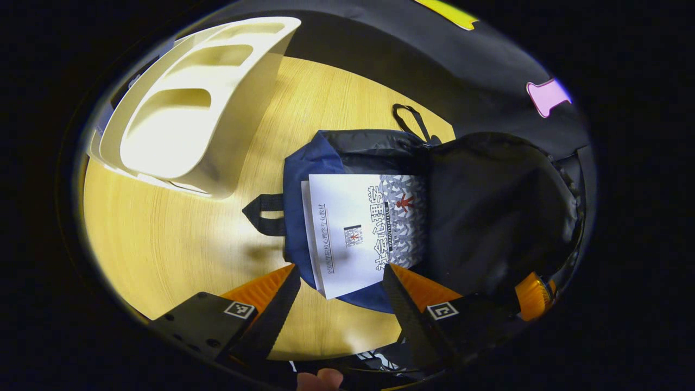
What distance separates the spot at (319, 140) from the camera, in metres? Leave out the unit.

0.235

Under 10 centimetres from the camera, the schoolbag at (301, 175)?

Nope

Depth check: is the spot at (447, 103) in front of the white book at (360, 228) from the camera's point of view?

Nope

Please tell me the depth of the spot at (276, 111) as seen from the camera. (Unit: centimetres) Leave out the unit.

24.7

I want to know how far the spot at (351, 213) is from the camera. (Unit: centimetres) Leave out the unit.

20.1

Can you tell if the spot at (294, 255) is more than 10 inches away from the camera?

Nope

